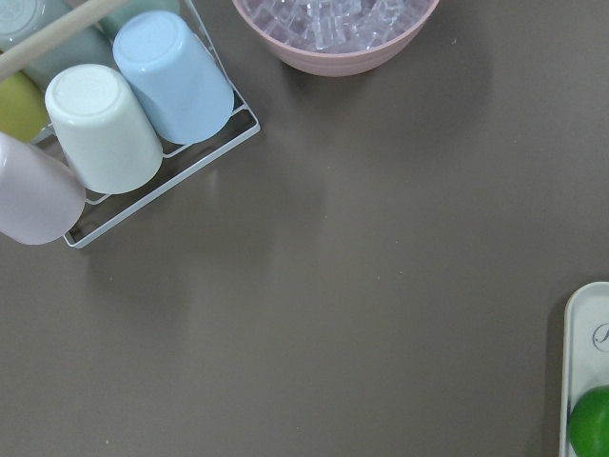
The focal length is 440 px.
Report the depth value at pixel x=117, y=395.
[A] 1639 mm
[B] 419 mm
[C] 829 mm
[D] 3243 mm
[B]
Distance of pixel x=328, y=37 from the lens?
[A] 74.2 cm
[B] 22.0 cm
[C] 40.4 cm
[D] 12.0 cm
[C]
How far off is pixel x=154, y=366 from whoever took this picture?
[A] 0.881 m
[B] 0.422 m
[B]
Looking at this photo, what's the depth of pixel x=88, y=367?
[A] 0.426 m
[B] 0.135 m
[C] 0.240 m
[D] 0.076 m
[A]
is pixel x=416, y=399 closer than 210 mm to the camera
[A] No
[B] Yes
[A]
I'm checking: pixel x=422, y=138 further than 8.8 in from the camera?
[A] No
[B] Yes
[B]
